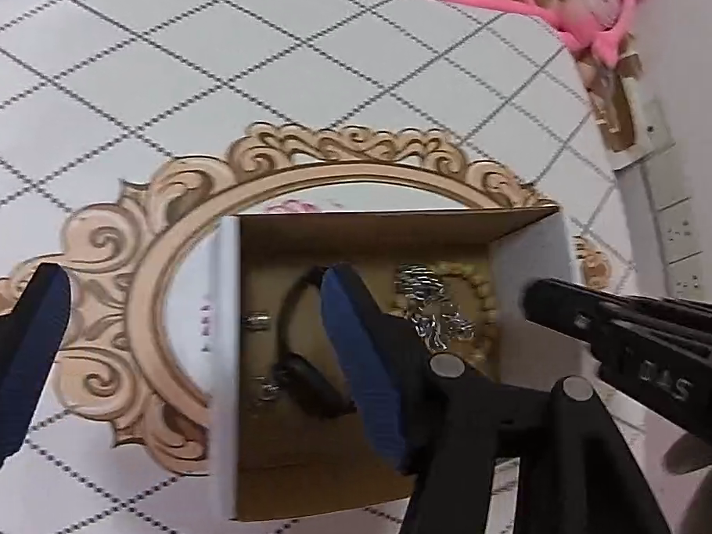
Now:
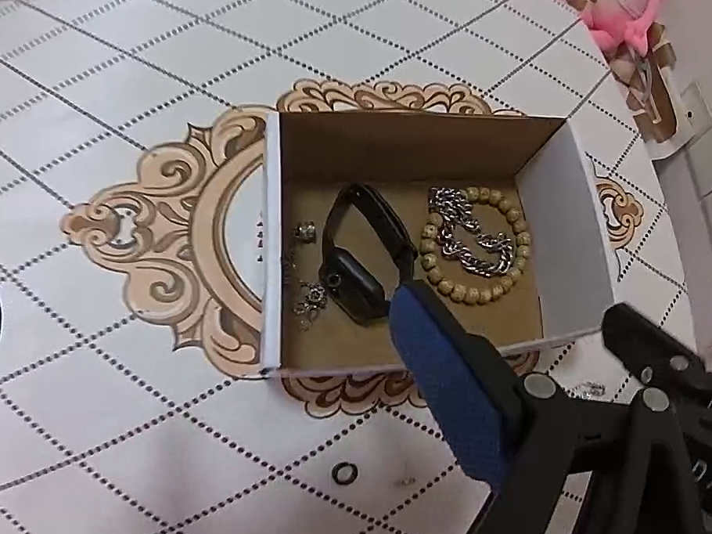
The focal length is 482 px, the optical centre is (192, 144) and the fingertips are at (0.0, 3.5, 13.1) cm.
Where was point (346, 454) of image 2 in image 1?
out of view
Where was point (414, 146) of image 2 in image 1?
[384, 226]
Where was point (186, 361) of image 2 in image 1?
[128, 458]
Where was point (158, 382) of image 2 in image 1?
[100, 479]
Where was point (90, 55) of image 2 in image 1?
[6, 82]
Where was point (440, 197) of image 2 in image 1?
[409, 277]
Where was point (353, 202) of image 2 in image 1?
[312, 285]
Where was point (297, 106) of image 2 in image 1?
[251, 158]
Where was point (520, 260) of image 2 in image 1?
[487, 341]
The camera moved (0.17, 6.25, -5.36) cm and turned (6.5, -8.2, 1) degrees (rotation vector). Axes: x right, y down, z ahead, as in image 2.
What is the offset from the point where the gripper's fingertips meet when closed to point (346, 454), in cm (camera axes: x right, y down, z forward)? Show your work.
In image 1: out of view, so can't triangulate
Estimated depth ~ 20.2 cm
Right of the camera ~ 8.0 cm
Down from the camera ~ 16.0 cm
From the fingertips = (right, down, depth) - fingertips = (8.0, 16.0, 20.2) - (0.0, 3.5, 13.1) = (8.0, 12.5, 7.1) cm
Between the fingers? no
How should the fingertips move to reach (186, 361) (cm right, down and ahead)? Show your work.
In image 1: (128, 458)
Lens distortion: too large to triangulate
Estimated depth ~ 23.7 cm
Right of the camera ~ -0.3 cm
Down from the camera ~ 11.5 cm
From the fingertips = (right, down, depth) - fingertips = (-0.3, 11.5, 23.7) - (0.0, 3.5, 13.1) = (-0.3, 8.0, 10.6) cm
Between the fingers? no
